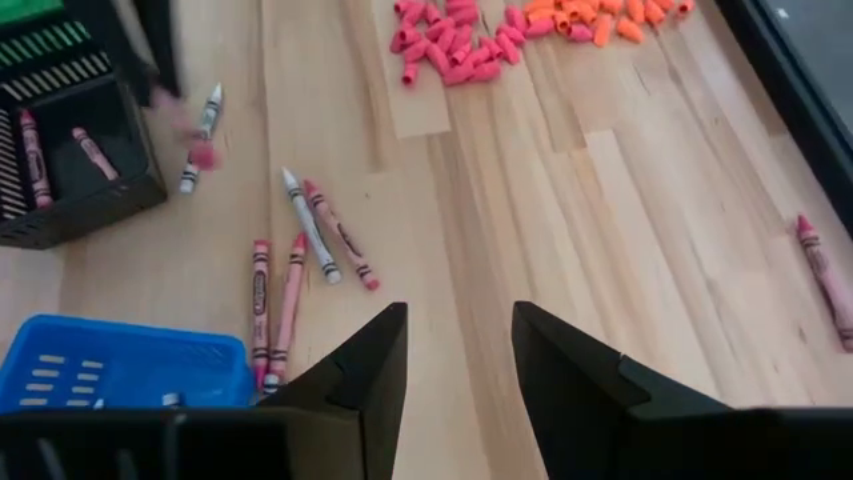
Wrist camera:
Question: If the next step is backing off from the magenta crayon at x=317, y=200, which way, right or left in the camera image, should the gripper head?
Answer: right

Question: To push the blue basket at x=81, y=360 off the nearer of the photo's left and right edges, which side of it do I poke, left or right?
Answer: right

